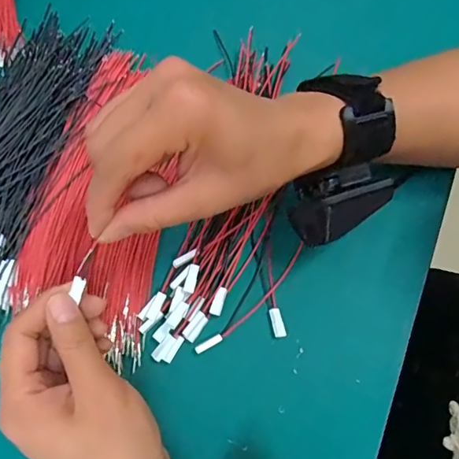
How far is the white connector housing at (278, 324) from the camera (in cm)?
31.8
